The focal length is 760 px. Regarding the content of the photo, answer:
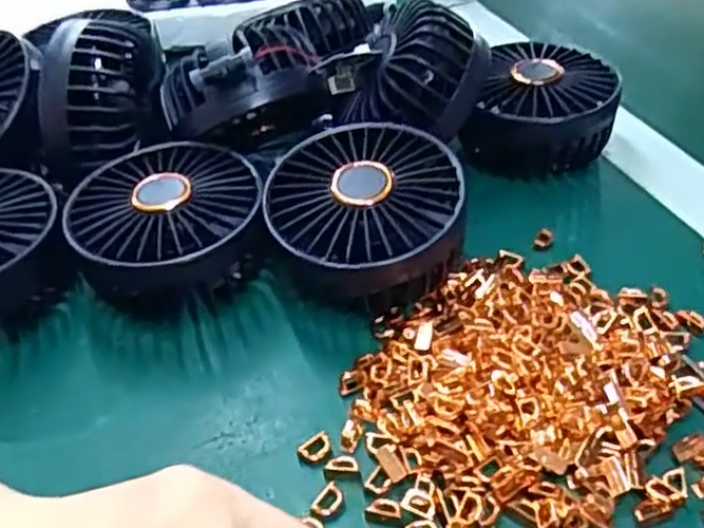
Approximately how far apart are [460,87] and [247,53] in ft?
0.339

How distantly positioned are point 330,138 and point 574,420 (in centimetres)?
16.9

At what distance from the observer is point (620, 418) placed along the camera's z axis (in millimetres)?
275

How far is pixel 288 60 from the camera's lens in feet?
1.235

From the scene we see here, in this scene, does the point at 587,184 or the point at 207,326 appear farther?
the point at 587,184

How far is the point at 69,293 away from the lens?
36.1 centimetres

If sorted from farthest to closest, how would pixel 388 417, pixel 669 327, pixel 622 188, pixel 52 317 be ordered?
pixel 622 188 → pixel 52 317 → pixel 669 327 → pixel 388 417

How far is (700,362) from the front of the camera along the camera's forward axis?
11.89 inches

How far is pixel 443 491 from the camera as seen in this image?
0.261 m

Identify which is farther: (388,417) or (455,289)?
(455,289)

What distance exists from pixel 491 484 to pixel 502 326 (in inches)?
2.80

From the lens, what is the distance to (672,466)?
0.876ft

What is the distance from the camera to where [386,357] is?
1.012ft

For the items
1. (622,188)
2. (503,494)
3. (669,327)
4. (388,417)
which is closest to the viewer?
(503,494)

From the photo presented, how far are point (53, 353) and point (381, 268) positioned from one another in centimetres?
14.8

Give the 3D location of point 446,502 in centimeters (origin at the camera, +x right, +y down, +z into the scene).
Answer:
(3.2, 8.1, 25.9)

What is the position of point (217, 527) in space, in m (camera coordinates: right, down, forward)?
(-0.028, 0.054, 0.159)

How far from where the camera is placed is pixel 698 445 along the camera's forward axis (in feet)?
0.886

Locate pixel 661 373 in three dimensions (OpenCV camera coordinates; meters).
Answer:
(0.121, 0.043, 0.295)

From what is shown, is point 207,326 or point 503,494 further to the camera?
point 207,326

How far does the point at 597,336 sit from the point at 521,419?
0.180 feet

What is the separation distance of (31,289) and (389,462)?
7.44 inches

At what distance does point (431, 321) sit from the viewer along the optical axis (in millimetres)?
320
